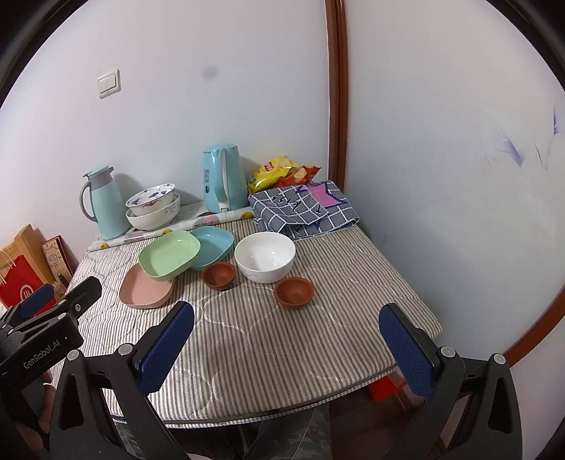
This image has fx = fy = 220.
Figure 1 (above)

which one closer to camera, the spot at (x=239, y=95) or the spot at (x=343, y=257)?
the spot at (x=343, y=257)
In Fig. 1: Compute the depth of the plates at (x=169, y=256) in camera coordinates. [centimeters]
45.2 centimetres
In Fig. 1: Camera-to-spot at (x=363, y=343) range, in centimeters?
32.0 centimetres
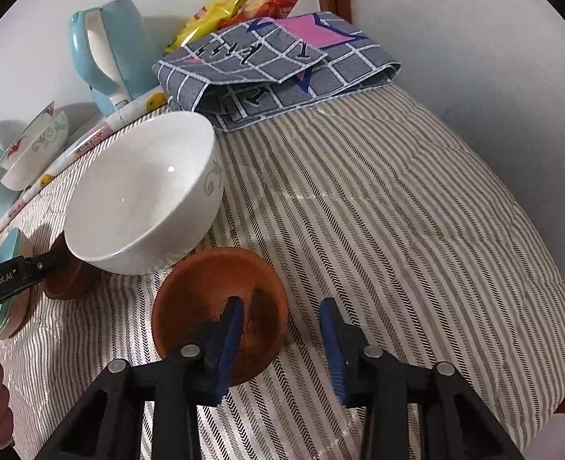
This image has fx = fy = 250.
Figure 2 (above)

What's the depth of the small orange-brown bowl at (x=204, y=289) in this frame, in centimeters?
12.9 centimetres
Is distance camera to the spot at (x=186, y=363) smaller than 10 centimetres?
yes
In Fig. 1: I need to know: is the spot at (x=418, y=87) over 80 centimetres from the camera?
no
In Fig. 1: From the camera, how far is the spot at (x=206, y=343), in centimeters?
32.3 centimetres
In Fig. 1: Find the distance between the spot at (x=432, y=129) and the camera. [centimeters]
36.9 centimetres
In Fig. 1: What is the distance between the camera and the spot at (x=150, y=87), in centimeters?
47.1 centimetres
